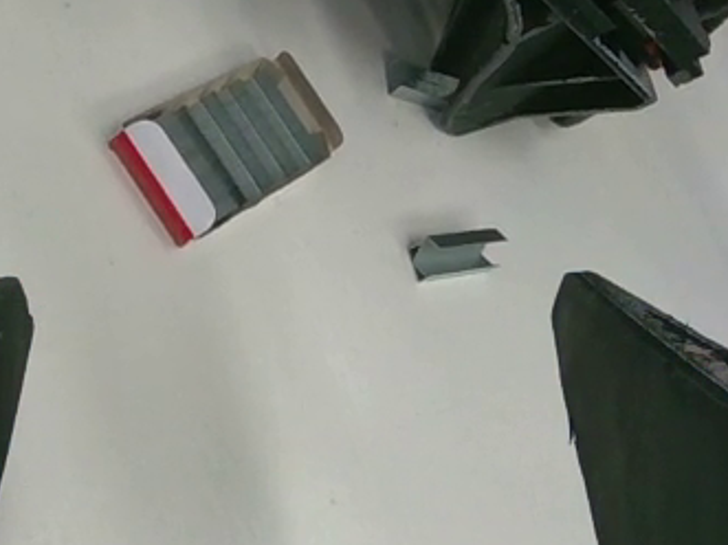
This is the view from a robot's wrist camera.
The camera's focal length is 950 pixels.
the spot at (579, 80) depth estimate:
334 millimeters.
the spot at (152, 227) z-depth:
277 millimeters.
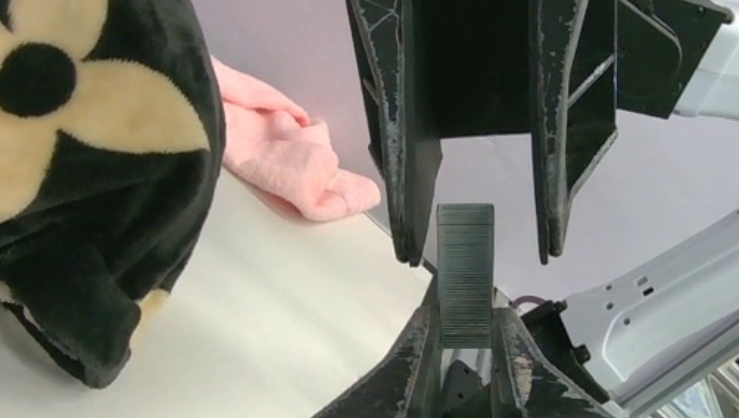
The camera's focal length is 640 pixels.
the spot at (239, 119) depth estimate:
673 millimeters.
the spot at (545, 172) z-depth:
137 millimeters.
